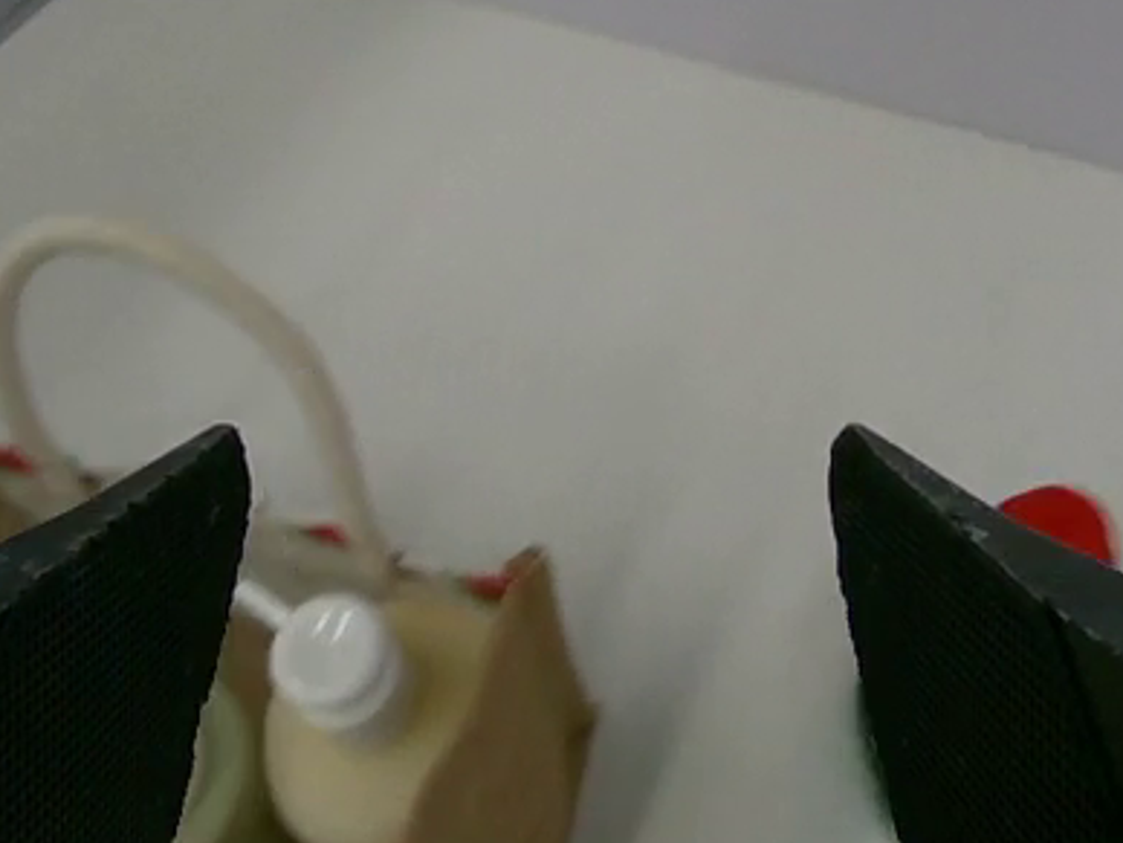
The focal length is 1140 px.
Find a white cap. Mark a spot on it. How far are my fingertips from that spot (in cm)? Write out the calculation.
Where the fingertips would meet: at (536, 445), depth: about 14.9 cm
White cap: at (337, 659), depth: about 28.7 cm
Ahead = object depth - fingertip depth = 28.7 - 14.9 = 13.8 cm
Right of the fingertips: about -5.4 cm
Down from the fingertips: about 7.3 cm
Distance = sqrt(ahead^2 + right^2 + down^2) = sqrt(13.8^2 + (-5.4)^2 + 7.3^2) = 16.5 cm
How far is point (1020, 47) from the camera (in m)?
0.548
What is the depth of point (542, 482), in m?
0.503
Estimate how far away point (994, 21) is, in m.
0.543
